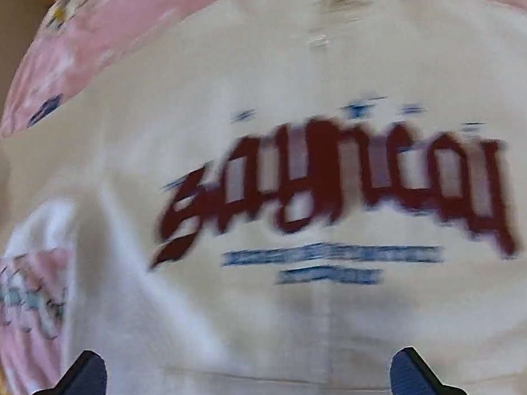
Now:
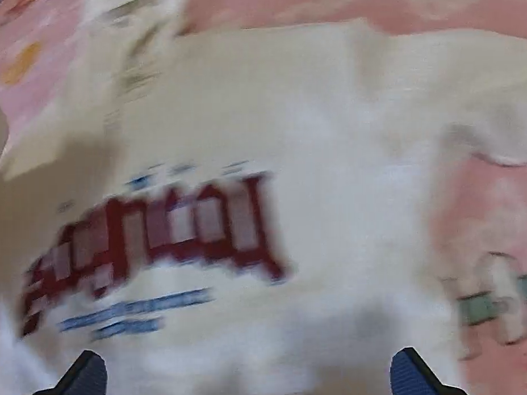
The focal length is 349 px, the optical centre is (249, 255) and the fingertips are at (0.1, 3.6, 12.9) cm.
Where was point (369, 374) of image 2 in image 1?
out of view
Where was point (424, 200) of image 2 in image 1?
out of view
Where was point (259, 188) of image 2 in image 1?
[497, 155]
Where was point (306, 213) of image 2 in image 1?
out of view
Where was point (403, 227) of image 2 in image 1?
out of view
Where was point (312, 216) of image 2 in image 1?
out of view
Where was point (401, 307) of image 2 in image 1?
out of view
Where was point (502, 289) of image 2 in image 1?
out of view
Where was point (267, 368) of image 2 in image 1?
[489, 346]
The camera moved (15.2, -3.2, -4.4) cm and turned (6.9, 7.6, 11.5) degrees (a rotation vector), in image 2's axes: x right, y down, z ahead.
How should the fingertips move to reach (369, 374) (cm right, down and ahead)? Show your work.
In image 1: out of view, so can't triangulate
Estimated depth ≈ 25.0 cm
Right of the camera ≈ 9.5 cm
Down from the camera ≈ 9.3 cm
From the fingertips = (right, down, depth) − fingertips = (9.5, 9.3, 25.0) − (0.1, 3.6, 12.9) = (9.4, 5.7, 12.1) cm
Would the fingertips close on that exact spot? no
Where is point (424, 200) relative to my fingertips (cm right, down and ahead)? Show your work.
In image 1: out of view, so can't triangulate
Estimated depth ≈ 26.1 cm
Right of the camera ≈ 14.6 cm
Down from the camera ≈ -4.6 cm
From the fingertips = (right, down, depth) − fingertips = (14.6, -4.6, 26.1) − (0.1, 3.6, 12.9) = (14.5, -8.2, 13.2) cm
Would the fingertips close on that exact spot? no
